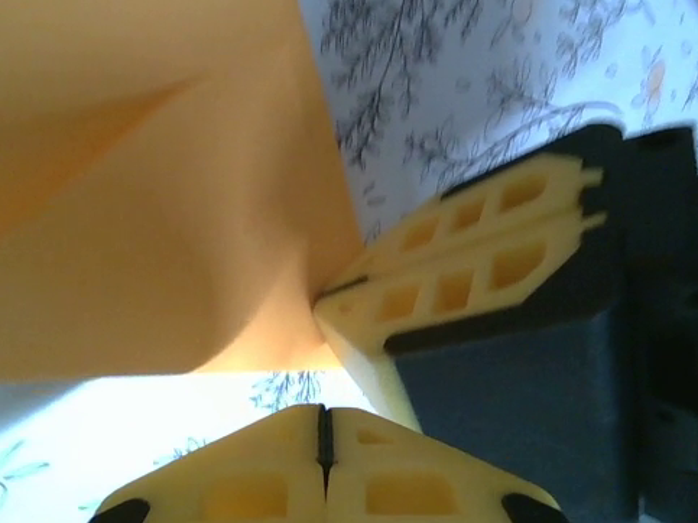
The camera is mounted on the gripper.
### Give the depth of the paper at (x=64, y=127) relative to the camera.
8.1 cm.

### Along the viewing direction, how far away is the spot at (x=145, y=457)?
11.3 cm.

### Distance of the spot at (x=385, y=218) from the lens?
13.7 cm.

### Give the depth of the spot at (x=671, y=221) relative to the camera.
7.9 cm.

